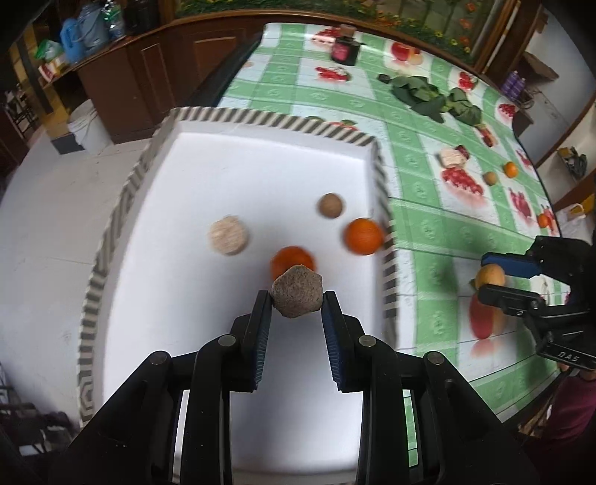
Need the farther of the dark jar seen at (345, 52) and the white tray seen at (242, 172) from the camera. The dark jar lies farther out.
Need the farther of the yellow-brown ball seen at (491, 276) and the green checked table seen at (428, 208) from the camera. The green checked table lies farther out.
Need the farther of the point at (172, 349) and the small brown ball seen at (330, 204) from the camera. The small brown ball seen at (330, 204) lies farther out.
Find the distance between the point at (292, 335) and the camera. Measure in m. Depth: 0.164 meters.
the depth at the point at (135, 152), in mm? The point at (135, 152) sits about 1132 millimeters away.
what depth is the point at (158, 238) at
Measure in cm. The point at (158, 238) sits about 17.4 centimeters away.
